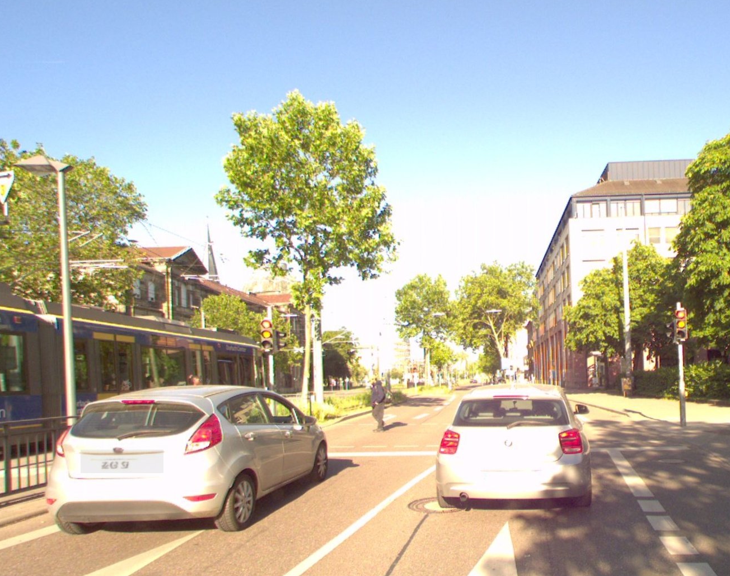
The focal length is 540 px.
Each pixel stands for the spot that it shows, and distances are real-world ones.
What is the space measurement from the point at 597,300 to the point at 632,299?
5.51m

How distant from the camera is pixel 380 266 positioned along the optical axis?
19.9 metres

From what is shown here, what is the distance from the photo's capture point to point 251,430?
6182 mm

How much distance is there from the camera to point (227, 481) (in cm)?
558

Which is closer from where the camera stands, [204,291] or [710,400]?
[710,400]

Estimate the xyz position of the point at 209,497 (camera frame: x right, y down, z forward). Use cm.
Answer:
(-138, 193, 539)

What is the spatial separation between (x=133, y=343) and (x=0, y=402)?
14.3 ft

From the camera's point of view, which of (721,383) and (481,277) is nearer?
(721,383)

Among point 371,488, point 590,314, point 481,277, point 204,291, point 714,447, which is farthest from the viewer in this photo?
point 204,291

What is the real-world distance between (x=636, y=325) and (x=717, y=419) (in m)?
20.4

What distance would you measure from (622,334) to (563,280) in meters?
31.2

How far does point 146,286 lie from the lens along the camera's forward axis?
7391cm

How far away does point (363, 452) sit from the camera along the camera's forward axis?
11025 mm

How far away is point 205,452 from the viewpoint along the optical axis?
551 centimetres

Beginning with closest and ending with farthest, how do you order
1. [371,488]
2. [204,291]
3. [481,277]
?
[371,488] < [481,277] < [204,291]

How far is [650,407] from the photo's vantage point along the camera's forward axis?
1935cm

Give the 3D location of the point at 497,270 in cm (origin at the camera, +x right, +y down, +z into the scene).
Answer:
(1932, -280, 7816)

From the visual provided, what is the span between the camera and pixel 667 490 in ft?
18.9

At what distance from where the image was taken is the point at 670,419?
14992mm

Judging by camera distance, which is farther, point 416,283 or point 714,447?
point 416,283

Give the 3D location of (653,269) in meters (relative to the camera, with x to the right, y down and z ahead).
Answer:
(18.90, -1.54, 33.06)

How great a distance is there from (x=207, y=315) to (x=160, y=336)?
56.3 metres

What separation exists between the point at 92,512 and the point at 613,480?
5882mm
